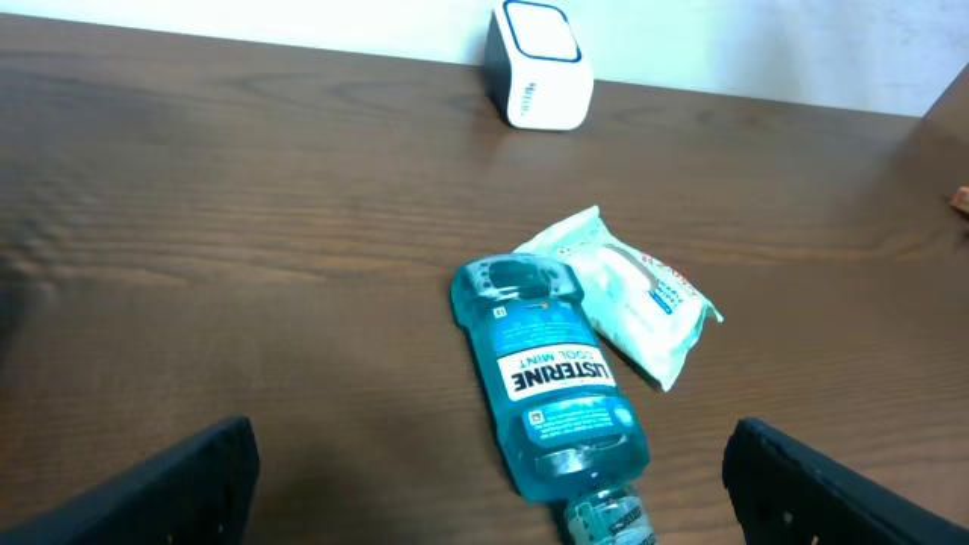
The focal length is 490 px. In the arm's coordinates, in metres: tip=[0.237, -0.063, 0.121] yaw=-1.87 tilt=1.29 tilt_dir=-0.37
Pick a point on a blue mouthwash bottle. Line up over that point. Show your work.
Blue mouthwash bottle: at (570, 438)
Spot straight below the gripper: below the image
Offset right in the image ≈ 0.058 m
Offset up in the image ≈ 0.060 m
Image right, in the arm's axes = (cos(yaw), sin(yaw)) = (cos(-1.87), sin(-1.87)) = (-0.295, -0.956)
Image up, in the arm's axes = (-sin(yaw), cos(yaw)) = (0.956, -0.295)
Move = offset right · image right + offset up · image up = 0.058 · (-0.295, -0.956) + 0.060 · (0.956, -0.295) = (0.040, -0.073) m
Target = tip + move = (0.237, -0.063) + (0.040, -0.073) = (0.277, -0.136) m
Distance to move = √(0.040² + (-0.073)²) = 0.083 m
Lined up already (within 0.02 m)? 0.083 ≥ 0.02, so no
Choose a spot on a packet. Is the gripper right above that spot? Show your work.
Packet: at (647, 309)
Spot straight below the gripper: below the image
Offset right in the image ≈ 0.117 m
Offset up in the image ≈ 0.149 m
Image right, in the arm's axes = (cos(yaw), sin(yaw)) = (cos(-1.87), sin(-1.87)) = (-0.295, -0.956)
Image up, in the arm's axes = (-sin(yaw), cos(yaw)) = (0.956, -0.295)
Move = offset right · image right + offset up · image up = 0.117 · (-0.295, -0.956) + 0.149 · (0.956, -0.295) = (0.108, -0.156) m
Target = tip + move = (0.237, -0.063) + (0.108, -0.156) = (0.345, -0.219) m
Distance to move = √(0.108² + (-0.156)²) = 0.190 m
Lined up (within 0.02 m)? 0.190 ≥ 0.02, so no
